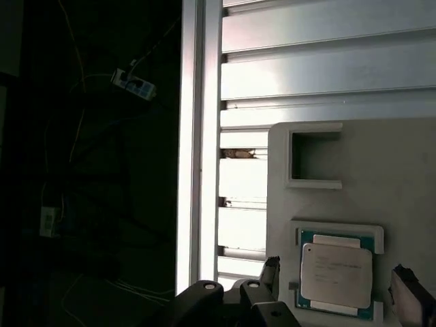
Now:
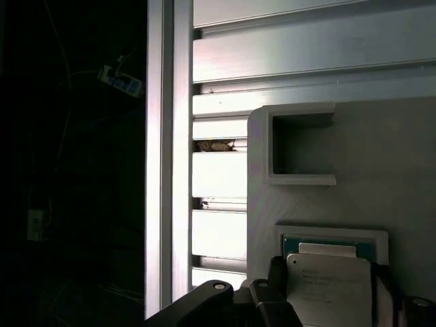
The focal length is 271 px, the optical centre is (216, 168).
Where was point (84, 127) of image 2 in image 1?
[96, 127]
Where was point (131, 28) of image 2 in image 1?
[144, 33]
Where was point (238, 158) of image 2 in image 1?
[258, 164]
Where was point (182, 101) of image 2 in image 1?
[211, 116]
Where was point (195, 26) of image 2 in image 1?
[222, 52]
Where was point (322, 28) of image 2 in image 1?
[332, 58]
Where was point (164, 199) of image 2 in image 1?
[194, 198]
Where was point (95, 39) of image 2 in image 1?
[108, 43]
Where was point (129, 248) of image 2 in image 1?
[139, 246]
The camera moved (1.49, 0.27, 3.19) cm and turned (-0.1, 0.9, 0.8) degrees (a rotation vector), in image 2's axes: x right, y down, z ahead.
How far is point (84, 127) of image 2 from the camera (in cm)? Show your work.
Same point in image 1: (96, 127)
Lens distortion: small
Corrected for the turn = (96, 127) rotated by (0.1, -0.9, -0.8) degrees = (90, 128)
Disparity in x = 90 - 84 = 6 px, too small to triangulate
Estimated depth: about 117.5 cm
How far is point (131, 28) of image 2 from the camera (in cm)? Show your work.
Same point in image 1: (144, 33)
Lens distortion: small
Corrected for the turn = (144, 33) rotated by (0.1, -0.9, -0.8) degrees = (137, 33)
Disparity in x = 137 - 131 = 6 px, too small to triangulate
Estimated depth: about 107.2 cm
